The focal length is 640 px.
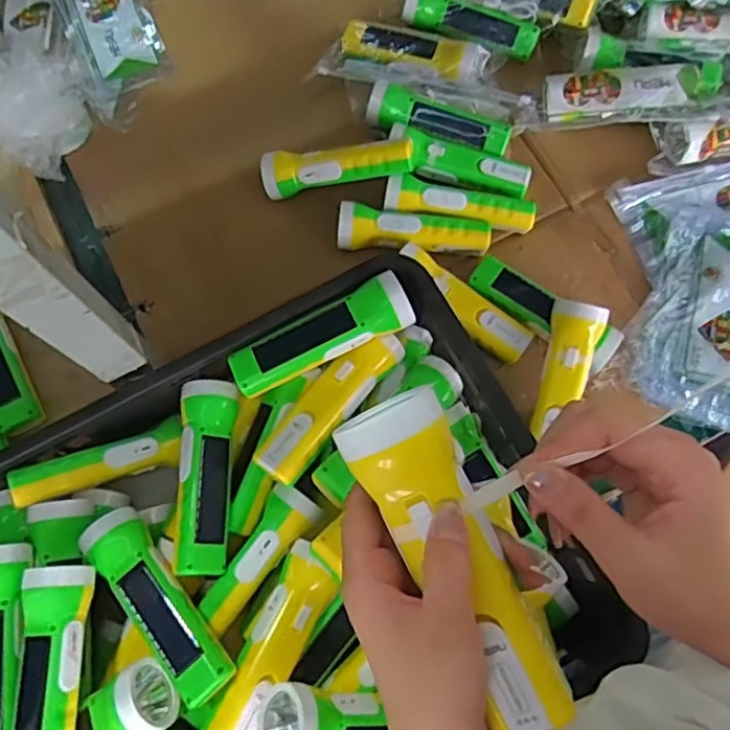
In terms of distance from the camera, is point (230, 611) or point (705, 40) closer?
point (230, 611)

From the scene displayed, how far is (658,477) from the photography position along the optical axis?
0.892ft

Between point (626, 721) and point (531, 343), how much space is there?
376 mm

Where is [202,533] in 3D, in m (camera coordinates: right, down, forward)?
(-0.138, 0.143, 0.552)

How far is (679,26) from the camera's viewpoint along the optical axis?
0.763m

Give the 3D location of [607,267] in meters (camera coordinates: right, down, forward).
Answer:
(0.275, -0.112, 0.727)

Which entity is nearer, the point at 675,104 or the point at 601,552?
the point at 601,552

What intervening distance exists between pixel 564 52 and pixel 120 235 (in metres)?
0.586

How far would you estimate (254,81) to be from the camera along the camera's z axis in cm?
79.2

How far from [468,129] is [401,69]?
11.7cm

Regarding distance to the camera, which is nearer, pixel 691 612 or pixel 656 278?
pixel 691 612

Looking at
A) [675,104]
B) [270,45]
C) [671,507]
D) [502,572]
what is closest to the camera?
[671,507]

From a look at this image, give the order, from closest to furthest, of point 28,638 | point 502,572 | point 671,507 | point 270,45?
point 671,507, point 502,572, point 28,638, point 270,45

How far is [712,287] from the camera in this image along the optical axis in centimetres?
71.6

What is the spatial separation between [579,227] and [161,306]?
1.611ft

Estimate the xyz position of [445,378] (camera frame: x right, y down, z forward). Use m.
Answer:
(0.076, 0.012, 0.612)

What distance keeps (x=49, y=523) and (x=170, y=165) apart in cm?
43.1

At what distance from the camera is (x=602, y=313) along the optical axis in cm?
62.7

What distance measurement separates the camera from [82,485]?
582 mm

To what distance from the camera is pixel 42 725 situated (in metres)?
0.481

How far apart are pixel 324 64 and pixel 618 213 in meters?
0.398

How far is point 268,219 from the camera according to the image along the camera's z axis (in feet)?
2.446

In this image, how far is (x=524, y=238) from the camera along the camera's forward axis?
2.427ft
